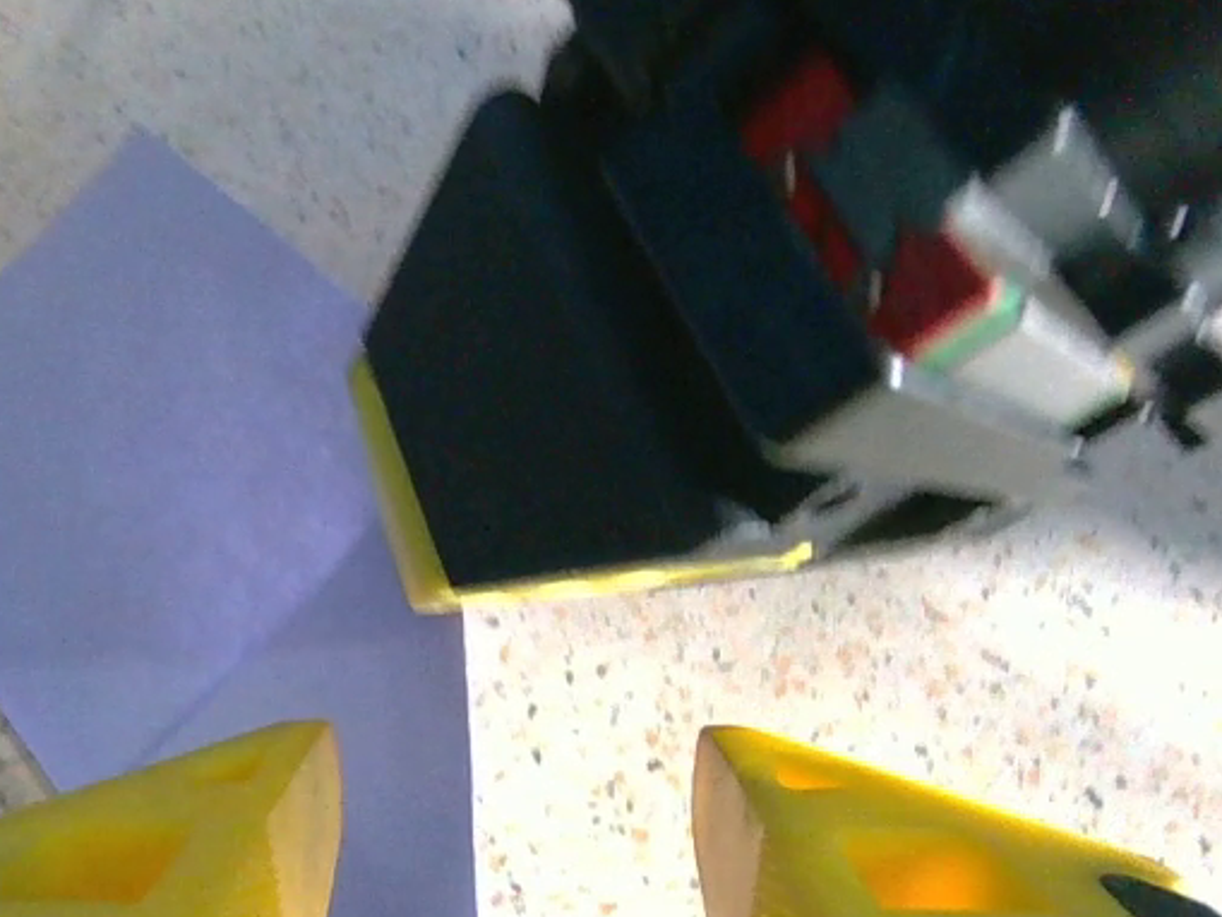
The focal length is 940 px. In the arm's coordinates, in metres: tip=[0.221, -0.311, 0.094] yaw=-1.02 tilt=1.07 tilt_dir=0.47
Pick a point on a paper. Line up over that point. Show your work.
Paper: at (109, 471)
Going straight down, the gripper lands at: (454, 893)
Offset right in the picture ≈ -0.076 m
Offset up in the picture ≈ 0.077 m
Picture right, in the arm's axes = (cos(yaw), sin(yaw)) = (cos(-1.02), sin(-1.02)) = (0.523, -0.852)
Picture up, in the arm's axes = (-sin(yaw), cos(yaw)) = (0.852, 0.523)
Move = offset right × picture right + offset up × picture up = -0.076 × (0.523, -0.852) + 0.077 × (0.852, 0.523) = (0.026, 0.105) m
New position = tip + move = (0.221, -0.311) + (0.026, 0.105) = (0.247, -0.206) m
Distance to move = √(0.026² + 0.105²) = 0.108 m
Already lined up (within 0.02 m)? 0.108 ≥ 0.02, so no
